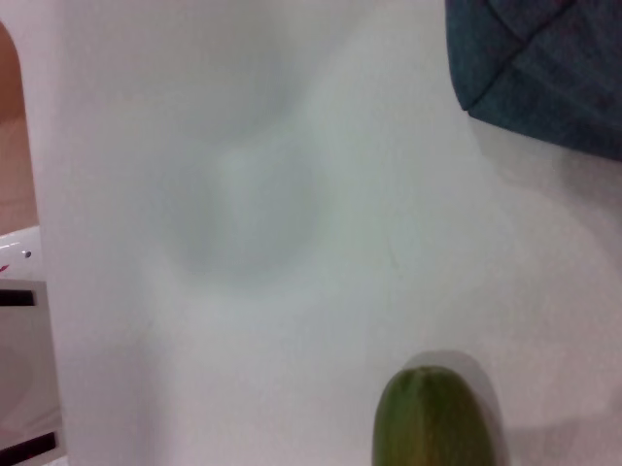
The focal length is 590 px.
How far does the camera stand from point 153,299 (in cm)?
24.2

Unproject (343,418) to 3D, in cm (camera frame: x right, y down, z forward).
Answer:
(1.0, 7.0, 22.6)

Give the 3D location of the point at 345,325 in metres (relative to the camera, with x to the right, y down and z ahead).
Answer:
(0.011, 0.035, 0.229)

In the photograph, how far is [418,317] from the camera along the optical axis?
22.4 centimetres

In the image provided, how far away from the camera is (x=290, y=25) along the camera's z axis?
0.801 ft

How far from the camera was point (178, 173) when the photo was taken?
24.5 centimetres

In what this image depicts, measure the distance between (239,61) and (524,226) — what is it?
132mm

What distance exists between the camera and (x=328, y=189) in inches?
9.24

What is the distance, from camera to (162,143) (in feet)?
0.810

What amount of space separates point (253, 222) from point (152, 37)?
0.092 metres

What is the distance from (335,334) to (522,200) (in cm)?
8.8

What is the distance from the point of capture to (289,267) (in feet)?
0.769

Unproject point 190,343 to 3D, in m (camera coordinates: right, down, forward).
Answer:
(-0.051, 0.044, 0.238)

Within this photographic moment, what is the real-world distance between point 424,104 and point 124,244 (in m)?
0.135

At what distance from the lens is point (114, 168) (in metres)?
0.249

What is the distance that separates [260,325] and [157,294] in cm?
4.5

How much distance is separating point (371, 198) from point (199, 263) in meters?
0.075

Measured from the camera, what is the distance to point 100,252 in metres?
0.247
